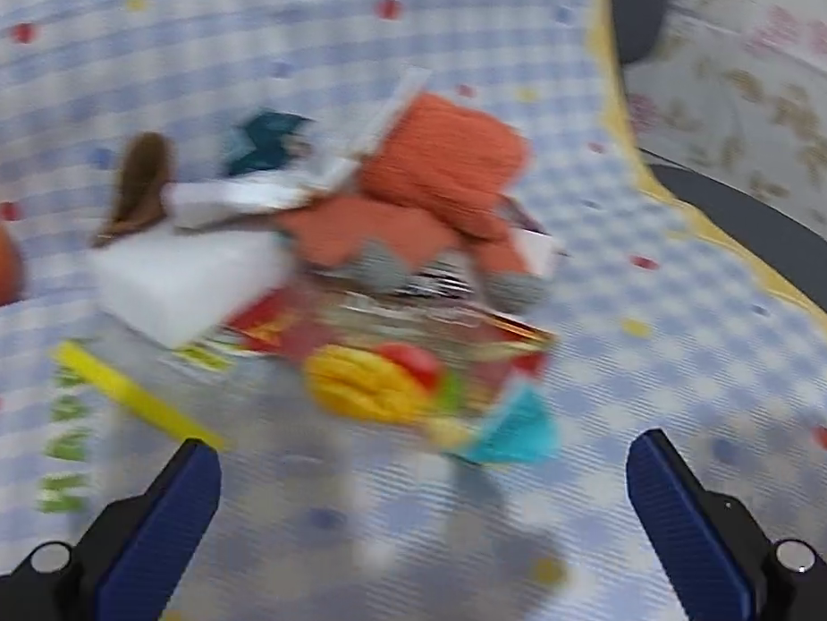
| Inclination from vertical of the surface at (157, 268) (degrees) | 84° |
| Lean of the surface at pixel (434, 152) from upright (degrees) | 51° |
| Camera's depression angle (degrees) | 40° |
